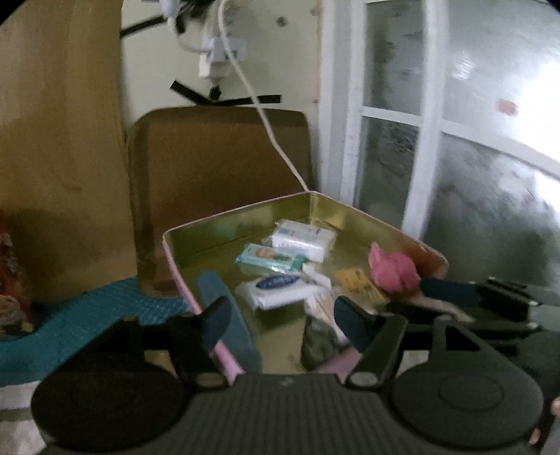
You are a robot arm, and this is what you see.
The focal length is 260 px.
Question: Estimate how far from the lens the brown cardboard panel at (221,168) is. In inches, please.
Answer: 16.9 in

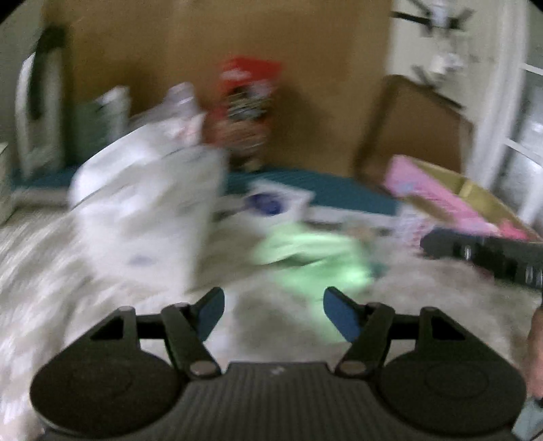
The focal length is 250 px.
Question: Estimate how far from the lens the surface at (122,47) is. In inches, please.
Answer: 12.1 in

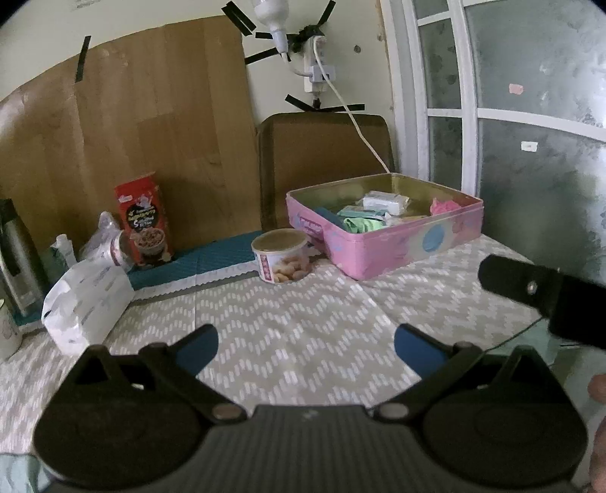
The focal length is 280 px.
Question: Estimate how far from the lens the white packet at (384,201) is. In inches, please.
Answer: 23.7 in

